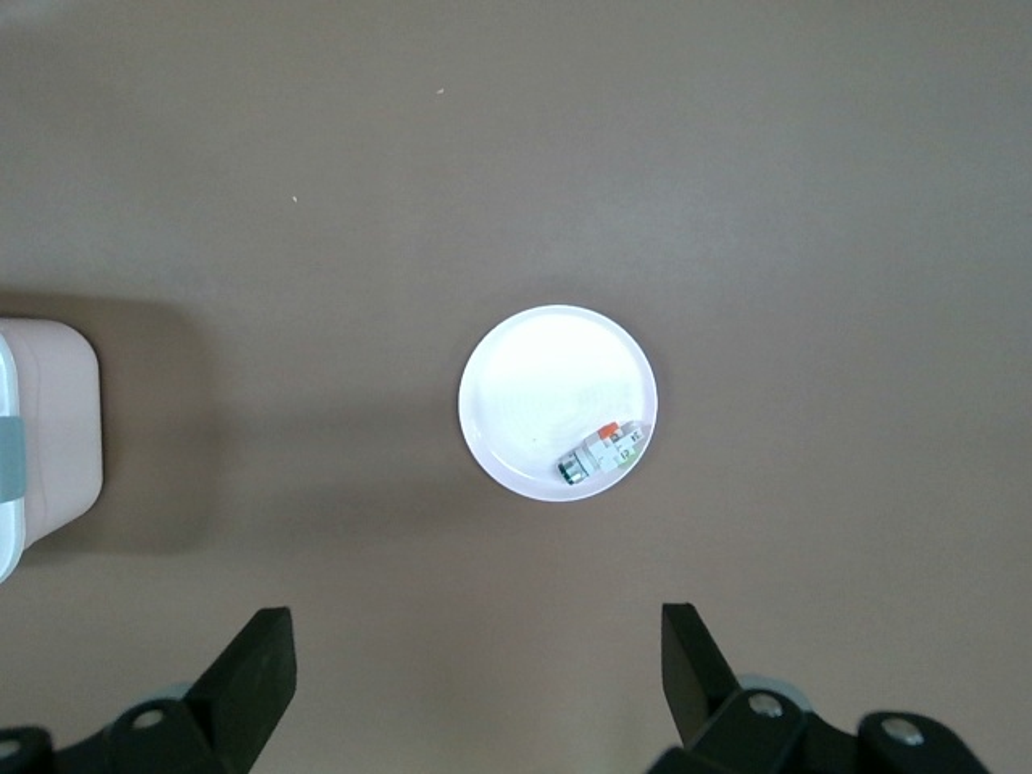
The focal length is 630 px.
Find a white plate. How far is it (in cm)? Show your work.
Position in the image: (557, 374)
Opposite edges: (488, 472), (626, 334)
Span in the image = √((626 - 488)² + (472 - 334)²) = 195 px
Physical span ≈ 18.3 cm
Depth = focal length × physical span / span in the image = 630 × 18.3 / 195 = 59.1 cm
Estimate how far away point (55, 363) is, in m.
0.535
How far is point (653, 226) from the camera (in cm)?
57.4
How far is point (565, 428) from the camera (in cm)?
59.8
